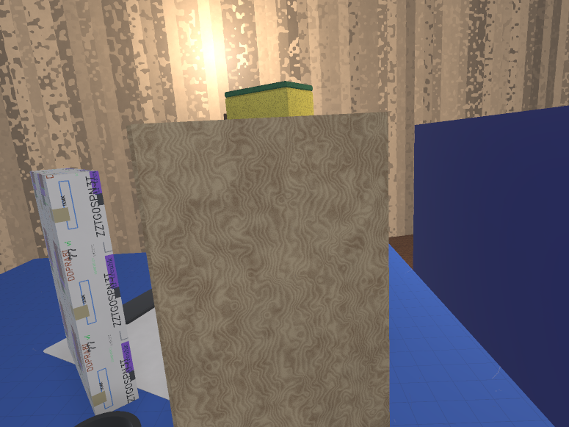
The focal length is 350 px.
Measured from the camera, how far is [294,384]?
0.330m

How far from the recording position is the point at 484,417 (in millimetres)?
402

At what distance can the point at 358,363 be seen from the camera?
1.147 feet

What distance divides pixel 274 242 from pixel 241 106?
17.7 centimetres

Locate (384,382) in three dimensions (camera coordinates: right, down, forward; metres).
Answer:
(0.105, 0.177, 0.365)

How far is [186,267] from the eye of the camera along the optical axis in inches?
10.96

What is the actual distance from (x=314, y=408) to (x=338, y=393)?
2.8 centimetres

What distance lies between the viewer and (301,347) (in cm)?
32.5

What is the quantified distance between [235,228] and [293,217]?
0.051 metres

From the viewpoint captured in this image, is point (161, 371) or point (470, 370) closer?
point (470, 370)

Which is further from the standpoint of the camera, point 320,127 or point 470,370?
point 470,370

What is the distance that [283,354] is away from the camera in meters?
0.320

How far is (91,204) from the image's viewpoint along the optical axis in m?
0.408

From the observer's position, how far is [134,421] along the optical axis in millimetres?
400

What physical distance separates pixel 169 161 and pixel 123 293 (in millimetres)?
679

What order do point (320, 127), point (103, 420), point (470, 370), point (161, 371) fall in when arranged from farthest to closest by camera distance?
point (161, 371), point (470, 370), point (103, 420), point (320, 127)

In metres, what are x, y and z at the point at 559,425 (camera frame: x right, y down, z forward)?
(0.403, 0.309, 0.508)

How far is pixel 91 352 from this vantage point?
426mm

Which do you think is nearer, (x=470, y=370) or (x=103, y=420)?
(x=103, y=420)

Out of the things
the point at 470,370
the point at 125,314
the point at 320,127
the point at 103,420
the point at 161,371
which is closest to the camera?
the point at 320,127

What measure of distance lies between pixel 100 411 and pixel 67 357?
0.188 metres

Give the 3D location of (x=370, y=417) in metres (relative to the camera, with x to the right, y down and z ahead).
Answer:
(0.091, 0.215, 0.367)

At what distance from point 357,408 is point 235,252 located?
8.52 inches
